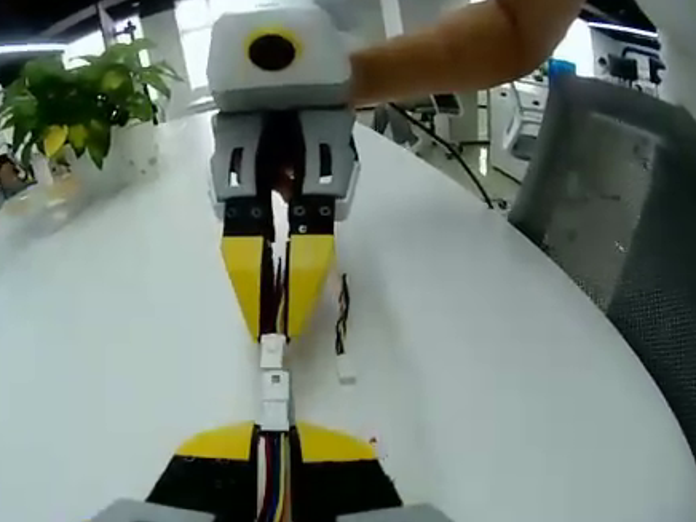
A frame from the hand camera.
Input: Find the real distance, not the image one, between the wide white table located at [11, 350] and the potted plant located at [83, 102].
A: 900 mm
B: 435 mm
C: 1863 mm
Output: B
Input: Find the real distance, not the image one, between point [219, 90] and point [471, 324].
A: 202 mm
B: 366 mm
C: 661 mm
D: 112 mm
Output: A
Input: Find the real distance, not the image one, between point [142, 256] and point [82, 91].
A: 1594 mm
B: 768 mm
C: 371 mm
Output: C
